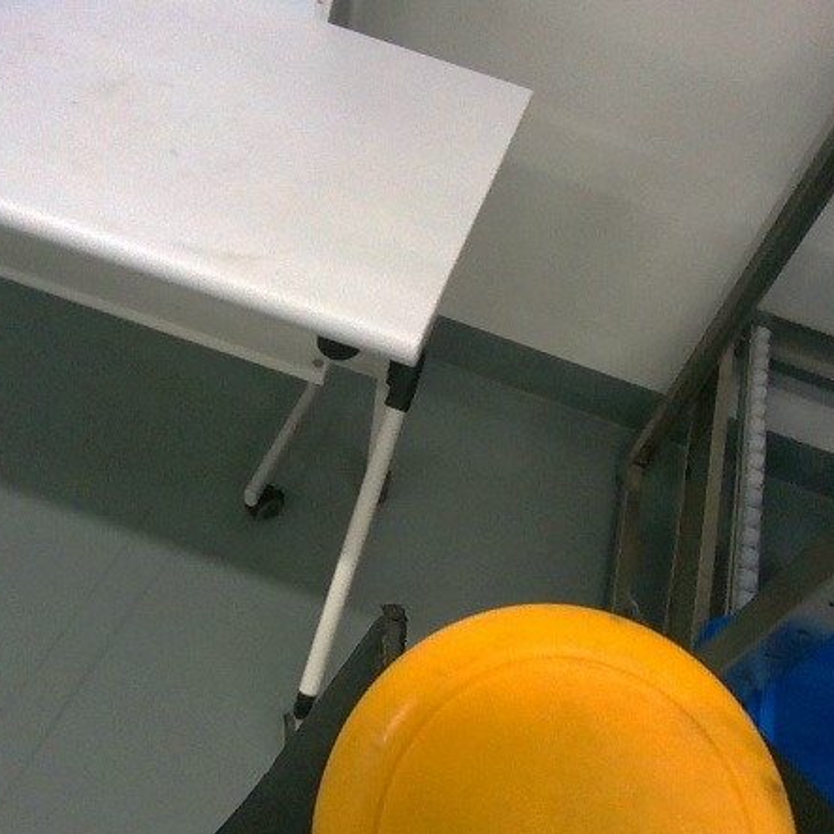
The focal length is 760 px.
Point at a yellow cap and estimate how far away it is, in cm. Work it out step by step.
Position in the image: (546, 753)
Opposite edges: (332, 753), (767, 753)
Size in the image = 767 - 332 = 435 px
Real size ≈ 4.0 cm
Depth = focal length * real size / size in the image = 760 * 4.0 / 435 = 7.0 cm
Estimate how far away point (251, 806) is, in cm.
6.5
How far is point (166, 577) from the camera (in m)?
1.149
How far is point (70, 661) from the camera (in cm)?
104.1
